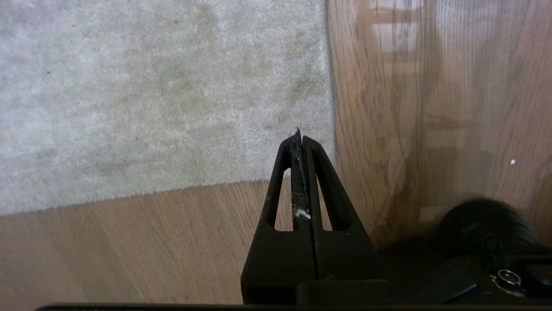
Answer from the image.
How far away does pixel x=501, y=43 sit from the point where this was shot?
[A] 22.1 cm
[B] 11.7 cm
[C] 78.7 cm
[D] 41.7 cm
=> D
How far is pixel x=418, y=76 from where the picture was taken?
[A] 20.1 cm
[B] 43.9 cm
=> B
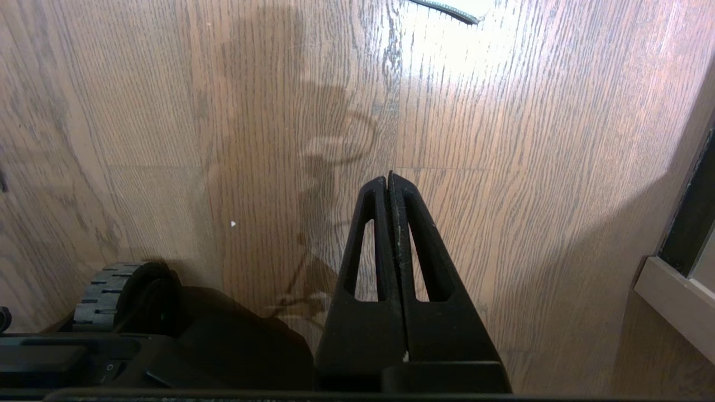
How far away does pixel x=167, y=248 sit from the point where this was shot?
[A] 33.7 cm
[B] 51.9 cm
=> B
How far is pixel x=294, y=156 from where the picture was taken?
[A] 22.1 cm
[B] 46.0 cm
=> B
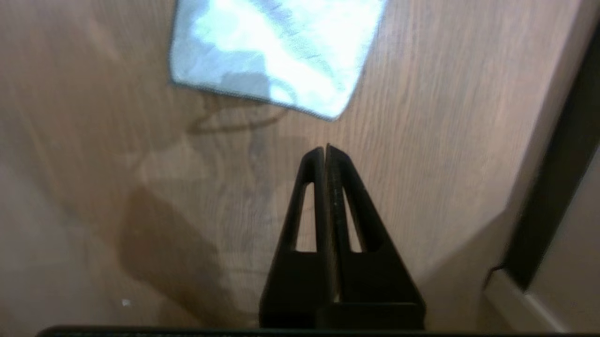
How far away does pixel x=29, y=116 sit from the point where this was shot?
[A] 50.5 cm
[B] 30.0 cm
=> B
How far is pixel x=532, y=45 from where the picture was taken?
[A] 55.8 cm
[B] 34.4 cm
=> B
